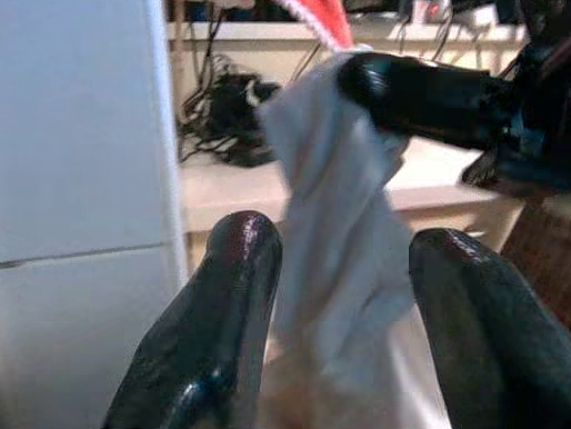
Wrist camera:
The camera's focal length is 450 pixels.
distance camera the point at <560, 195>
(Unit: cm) approx. 16.5 centimeters
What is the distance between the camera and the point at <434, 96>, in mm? approx. 180 millimeters
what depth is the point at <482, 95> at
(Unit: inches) approx. 6.8 inches
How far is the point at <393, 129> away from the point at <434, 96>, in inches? approx. 0.9 inches
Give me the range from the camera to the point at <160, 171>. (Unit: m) approx. 0.348 meters
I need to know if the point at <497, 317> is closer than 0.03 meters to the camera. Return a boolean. false
